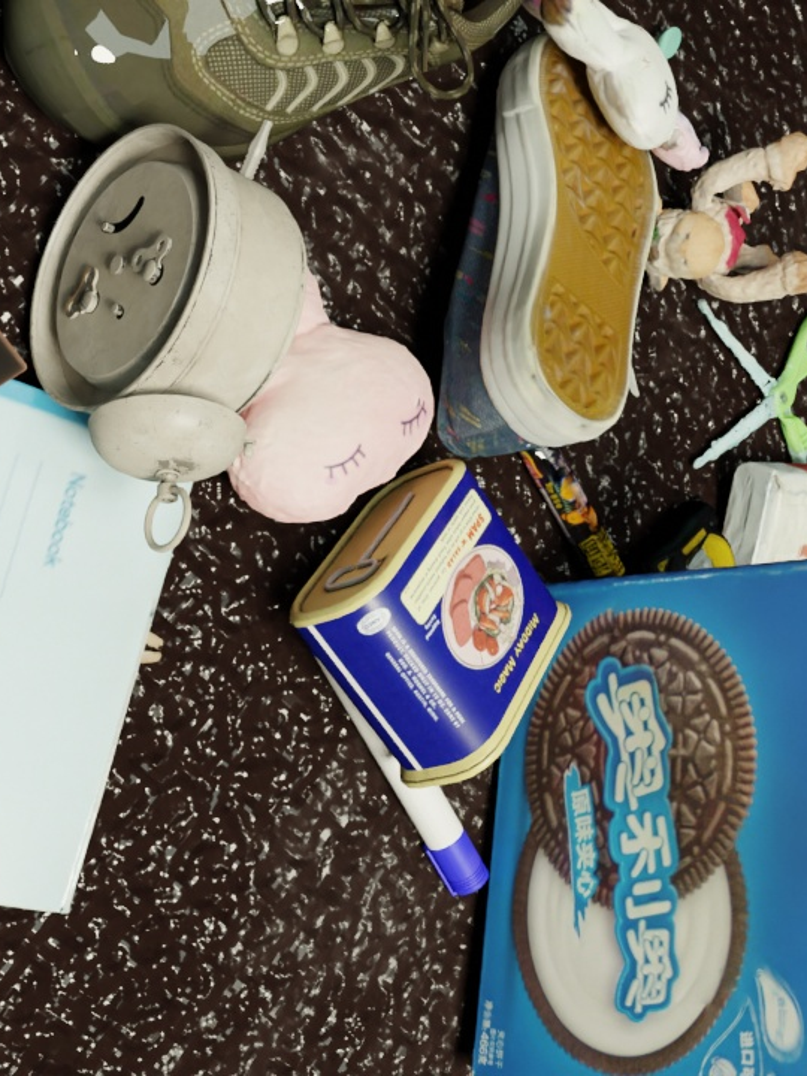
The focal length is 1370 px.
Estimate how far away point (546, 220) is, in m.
0.60
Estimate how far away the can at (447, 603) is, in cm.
59.4
